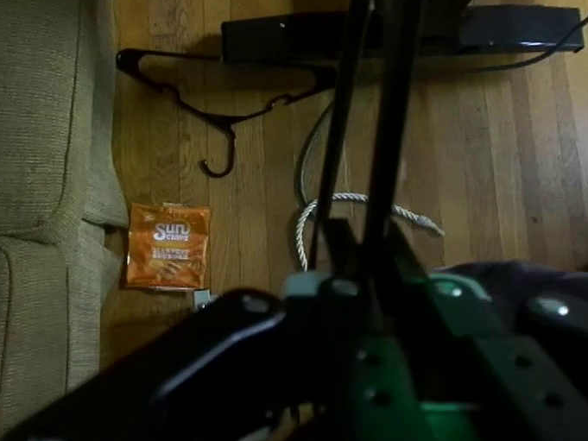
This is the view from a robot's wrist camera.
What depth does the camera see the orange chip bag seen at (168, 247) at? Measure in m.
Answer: approximately 1.146 meters
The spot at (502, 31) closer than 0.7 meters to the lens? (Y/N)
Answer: N
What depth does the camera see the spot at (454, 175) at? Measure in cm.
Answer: approximately 124.9 centimeters
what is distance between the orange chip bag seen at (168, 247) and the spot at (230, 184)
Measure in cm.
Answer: approximately 16.5 centimeters
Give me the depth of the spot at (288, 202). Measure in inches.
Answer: approximately 46.8 inches
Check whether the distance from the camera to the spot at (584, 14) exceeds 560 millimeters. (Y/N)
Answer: Y
